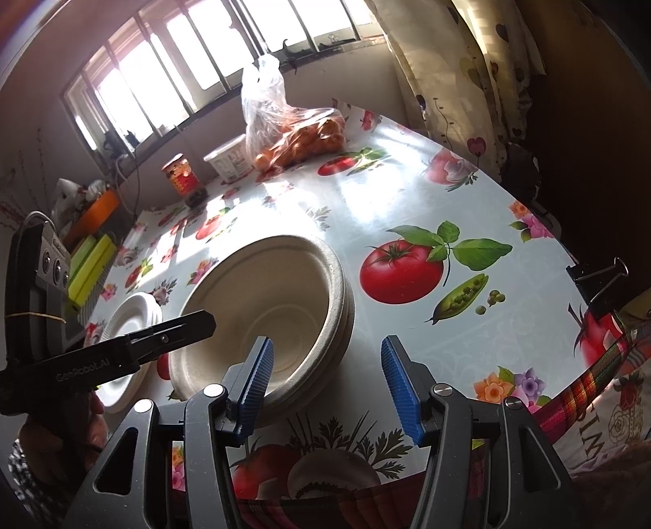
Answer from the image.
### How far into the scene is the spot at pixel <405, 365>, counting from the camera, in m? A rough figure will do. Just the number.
0.09

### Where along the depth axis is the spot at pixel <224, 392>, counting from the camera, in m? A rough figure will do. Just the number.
0.07

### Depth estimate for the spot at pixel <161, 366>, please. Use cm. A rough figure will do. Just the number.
23

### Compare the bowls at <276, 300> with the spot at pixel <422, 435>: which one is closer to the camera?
spot at pixel <422, 435>

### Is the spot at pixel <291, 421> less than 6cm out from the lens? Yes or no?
no

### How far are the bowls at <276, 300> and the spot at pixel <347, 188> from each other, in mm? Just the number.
197

